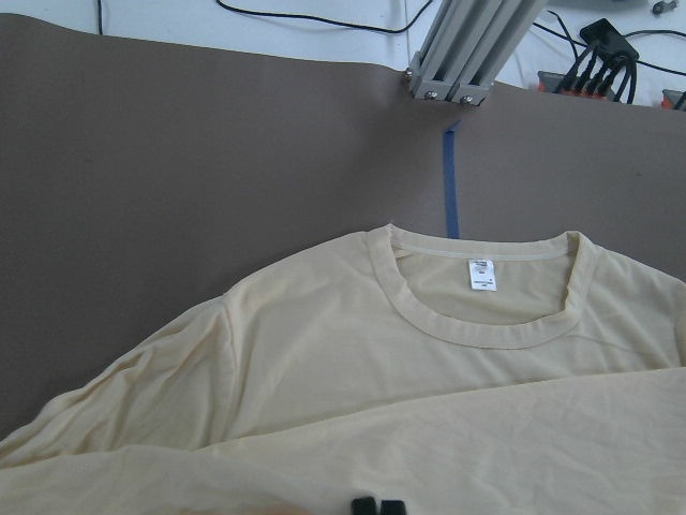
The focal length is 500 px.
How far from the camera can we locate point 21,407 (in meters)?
0.30

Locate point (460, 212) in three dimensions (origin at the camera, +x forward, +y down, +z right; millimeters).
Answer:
(402, -38, 94)

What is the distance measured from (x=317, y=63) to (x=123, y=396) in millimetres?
302

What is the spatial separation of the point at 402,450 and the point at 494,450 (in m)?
0.07

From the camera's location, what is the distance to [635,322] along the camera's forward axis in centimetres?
39.5

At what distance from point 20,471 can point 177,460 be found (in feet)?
0.32

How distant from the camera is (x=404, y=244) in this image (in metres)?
0.38

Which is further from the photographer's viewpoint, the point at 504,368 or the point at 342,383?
the point at 504,368

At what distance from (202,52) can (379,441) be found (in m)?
0.33

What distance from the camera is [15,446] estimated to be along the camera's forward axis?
28.7 centimetres

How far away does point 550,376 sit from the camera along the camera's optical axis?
1.200ft

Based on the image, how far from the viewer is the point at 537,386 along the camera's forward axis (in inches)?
14.12

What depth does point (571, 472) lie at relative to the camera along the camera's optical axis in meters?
0.34

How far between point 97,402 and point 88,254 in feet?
0.32

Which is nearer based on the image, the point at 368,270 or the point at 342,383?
the point at 342,383

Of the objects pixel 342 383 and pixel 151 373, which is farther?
pixel 342 383

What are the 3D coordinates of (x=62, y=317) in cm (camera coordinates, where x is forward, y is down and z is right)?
(31.8, 3.6, -18.0)

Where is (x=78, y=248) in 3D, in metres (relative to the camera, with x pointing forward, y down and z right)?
(0.336, -0.008, -0.179)

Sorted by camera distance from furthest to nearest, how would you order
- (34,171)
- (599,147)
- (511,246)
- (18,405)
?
(599,147) > (511,246) > (34,171) > (18,405)

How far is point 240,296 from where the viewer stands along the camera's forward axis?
33.8 cm

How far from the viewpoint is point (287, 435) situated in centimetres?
31.7

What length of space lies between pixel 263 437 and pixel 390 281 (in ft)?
0.45

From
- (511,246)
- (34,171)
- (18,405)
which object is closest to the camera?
(18,405)
